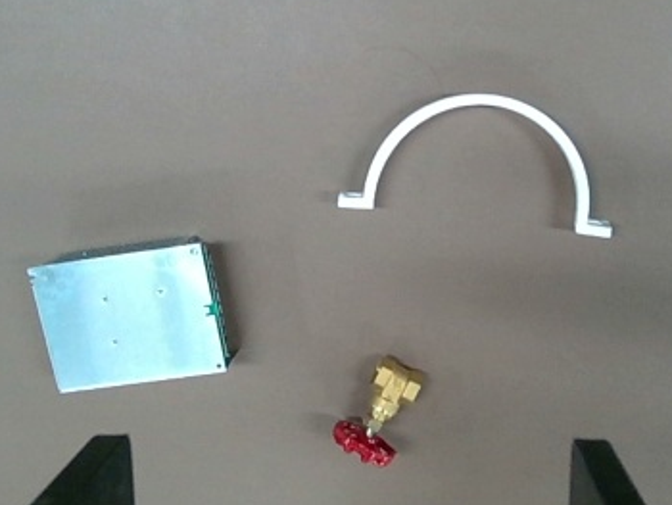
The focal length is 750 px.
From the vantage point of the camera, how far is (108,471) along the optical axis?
14.6 cm

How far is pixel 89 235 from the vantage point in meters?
0.587

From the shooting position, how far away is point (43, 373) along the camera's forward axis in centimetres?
62.1

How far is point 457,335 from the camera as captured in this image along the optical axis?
0.577 m

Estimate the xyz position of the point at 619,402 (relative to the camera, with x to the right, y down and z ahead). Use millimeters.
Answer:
(223, 118, 577)

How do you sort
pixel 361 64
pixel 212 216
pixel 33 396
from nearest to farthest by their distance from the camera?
pixel 361 64, pixel 212 216, pixel 33 396

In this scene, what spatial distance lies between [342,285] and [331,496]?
0.180 meters

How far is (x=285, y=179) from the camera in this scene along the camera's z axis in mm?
560

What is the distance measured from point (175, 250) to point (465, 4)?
0.891ft

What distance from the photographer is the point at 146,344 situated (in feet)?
1.856

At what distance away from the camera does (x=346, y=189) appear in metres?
0.557

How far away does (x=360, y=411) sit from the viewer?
60.2 centimetres

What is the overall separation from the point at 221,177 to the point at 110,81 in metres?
0.107

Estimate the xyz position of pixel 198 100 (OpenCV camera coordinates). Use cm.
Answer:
(-10.0, -11.2, 55.1)

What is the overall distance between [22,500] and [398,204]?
1.315 ft

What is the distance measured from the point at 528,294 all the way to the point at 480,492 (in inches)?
6.72

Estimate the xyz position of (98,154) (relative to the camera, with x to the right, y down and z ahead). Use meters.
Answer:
(-0.177, -0.074, 0.570)

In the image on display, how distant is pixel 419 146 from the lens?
1.781 feet

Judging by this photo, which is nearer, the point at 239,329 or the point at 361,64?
the point at 361,64

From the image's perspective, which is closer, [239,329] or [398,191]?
[398,191]

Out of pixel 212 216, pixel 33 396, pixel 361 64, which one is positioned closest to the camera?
pixel 361 64

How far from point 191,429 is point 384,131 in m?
0.286

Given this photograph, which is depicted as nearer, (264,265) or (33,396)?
(264,265)
